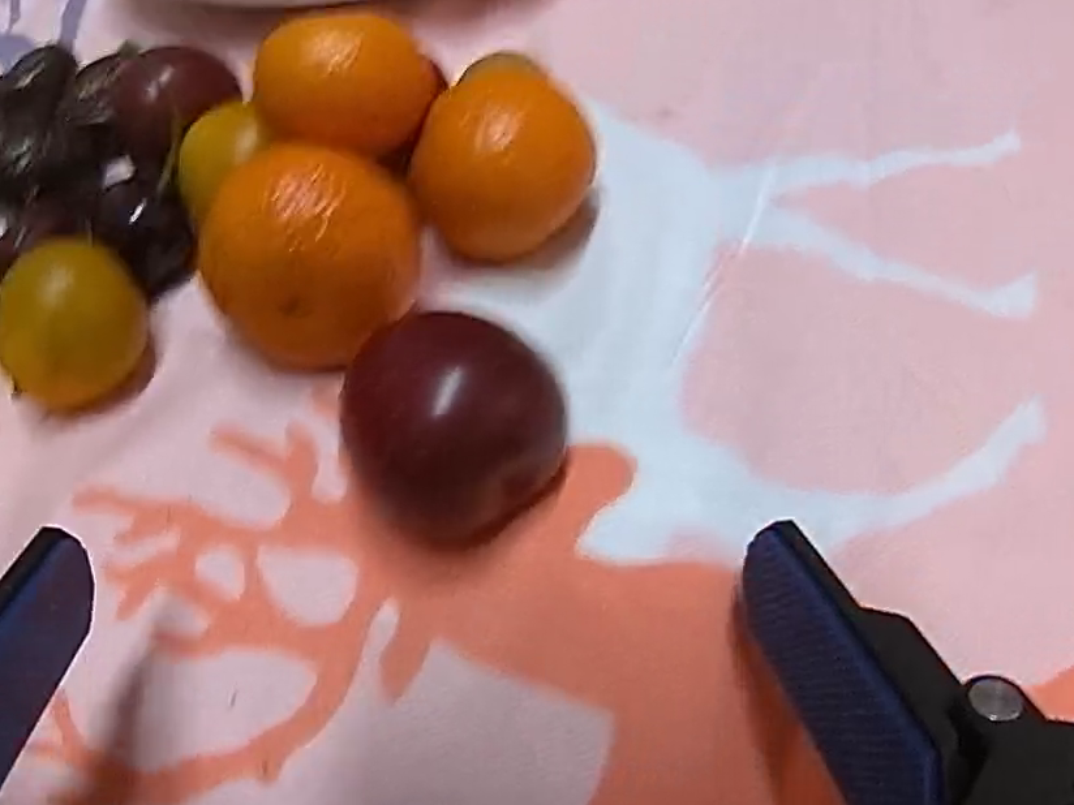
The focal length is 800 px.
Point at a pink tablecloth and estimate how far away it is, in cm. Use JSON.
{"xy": [1017, 133], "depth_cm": 16.7}
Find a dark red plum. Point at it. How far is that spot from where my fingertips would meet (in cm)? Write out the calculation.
Where the fingertips would meet: at (426, 527), depth: about 12.9 cm
Dark red plum: at (455, 425), depth: about 11.9 cm
Ahead = object depth - fingertip depth = 11.9 - 12.9 = -1.0 cm
Right of the fingertips: about 0.4 cm
Down from the fingertips: about -1.9 cm
Total distance = sqrt(ahead^2 + right^2 + down^2) = sqrt((-1.0)^2 + 0.4^2 + (-1.9)^2) = 2.2 cm
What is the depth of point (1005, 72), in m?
0.183
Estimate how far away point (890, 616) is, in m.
0.080
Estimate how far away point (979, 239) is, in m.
0.150
